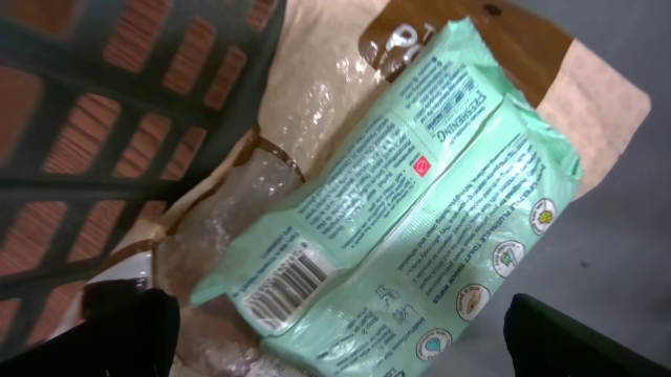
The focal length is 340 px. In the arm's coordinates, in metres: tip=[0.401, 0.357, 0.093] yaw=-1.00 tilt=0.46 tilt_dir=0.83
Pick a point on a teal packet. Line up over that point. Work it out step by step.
Teal packet: pixel (360, 276)
Where the gripper would land: (338, 298)
Error right in the image ≈ 0.007 m
Error up in the image ≈ 0.006 m
Image right, in the arm's axes = (cos(yaw), sin(yaw)) = (cos(-1.00), sin(-1.00)) = (0.540, -0.841)
Image up, in the arm's axes = (-sin(yaw), cos(yaw)) = (0.841, 0.540)
Move = error right * image right + error up * image up = 0.007 * (0.540, -0.841) + 0.006 * (0.841, 0.540) = (0.009, -0.003) m
Target = tip + move = (0.401, 0.357) + (0.009, -0.003) = (0.410, 0.354) m
Distance to move = sqrt(0.009^2 + (-0.003)^2) = 0.009 m
Lined up already (within 0.02 m)? 0.009 < 0.02, so yes
